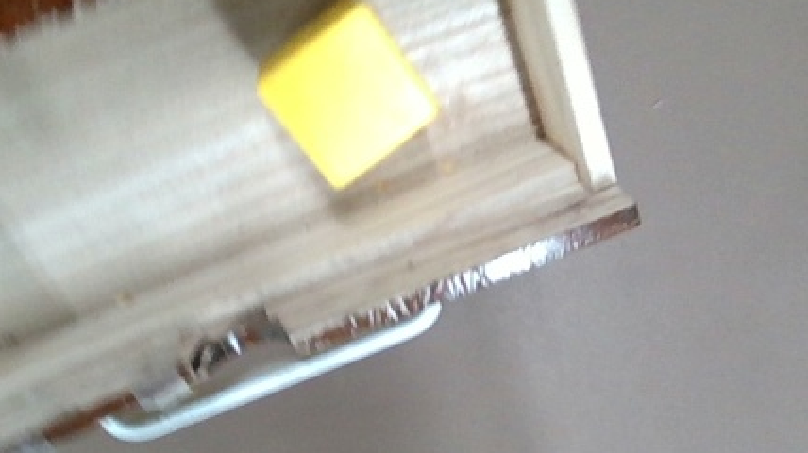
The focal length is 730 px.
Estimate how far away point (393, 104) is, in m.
0.263
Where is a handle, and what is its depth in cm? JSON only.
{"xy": [274, 380], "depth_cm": 32.7}
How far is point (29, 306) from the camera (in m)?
0.334
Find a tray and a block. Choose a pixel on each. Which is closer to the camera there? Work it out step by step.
Tray: pixel (38, 191), depth ≈ 31.3 cm
Block: pixel (346, 93), depth ≈ 26.0 cm
Depths: 26.0 < 31.3
Closer: block
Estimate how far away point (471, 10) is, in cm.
30.0
